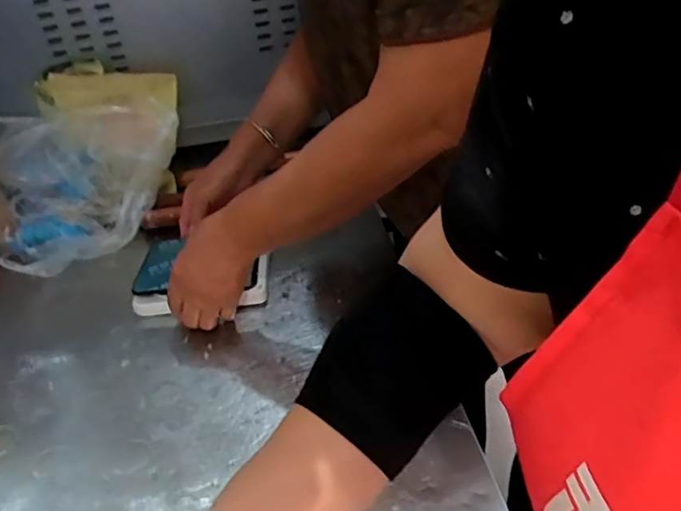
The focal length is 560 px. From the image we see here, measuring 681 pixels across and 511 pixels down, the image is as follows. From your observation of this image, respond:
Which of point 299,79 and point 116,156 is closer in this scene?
point 299,79

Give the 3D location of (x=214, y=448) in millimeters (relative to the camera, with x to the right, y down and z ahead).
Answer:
(-123, 189, 544)

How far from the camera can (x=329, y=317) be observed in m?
0.671

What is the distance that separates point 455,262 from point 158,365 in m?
0.435

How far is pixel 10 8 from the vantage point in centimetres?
80.7

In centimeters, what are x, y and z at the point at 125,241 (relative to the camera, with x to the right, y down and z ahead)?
(-32.2, -2.1, 82.5)

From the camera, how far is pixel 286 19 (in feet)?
2.984

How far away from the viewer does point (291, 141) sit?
800 mm

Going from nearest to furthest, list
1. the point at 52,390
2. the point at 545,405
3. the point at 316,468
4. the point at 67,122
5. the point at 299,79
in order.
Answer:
the point at 545,405 → the point at 316,468 → the point at 52,390 → the point at 299,79 → the point at 67,122

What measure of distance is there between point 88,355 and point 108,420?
113mm

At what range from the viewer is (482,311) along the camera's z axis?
1.122ft

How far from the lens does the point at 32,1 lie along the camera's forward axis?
2.610 ft

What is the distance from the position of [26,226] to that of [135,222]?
0.570ft

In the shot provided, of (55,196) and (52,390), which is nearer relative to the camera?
(52,390)

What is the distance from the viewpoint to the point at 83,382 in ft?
2.043

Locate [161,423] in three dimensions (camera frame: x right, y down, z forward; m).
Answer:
(-0.186, 0.174, 0.574)

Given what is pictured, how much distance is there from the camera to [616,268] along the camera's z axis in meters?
0.180

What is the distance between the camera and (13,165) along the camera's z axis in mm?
810

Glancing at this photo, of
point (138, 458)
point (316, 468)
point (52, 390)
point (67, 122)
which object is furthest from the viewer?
point (67, 122)

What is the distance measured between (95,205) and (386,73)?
59.5cm

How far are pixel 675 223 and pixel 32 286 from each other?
82.0cm

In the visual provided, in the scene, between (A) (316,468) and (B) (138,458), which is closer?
(A) (316,468)

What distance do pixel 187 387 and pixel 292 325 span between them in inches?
5.57
